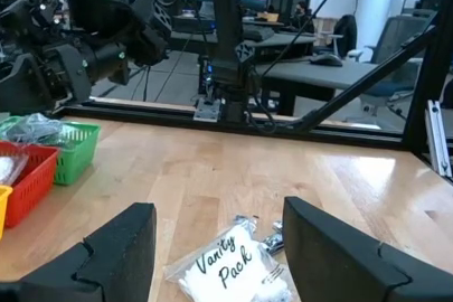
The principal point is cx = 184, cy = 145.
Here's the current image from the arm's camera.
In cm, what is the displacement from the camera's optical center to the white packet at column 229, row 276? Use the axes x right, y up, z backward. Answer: (3.9, -11.1, -30.8)
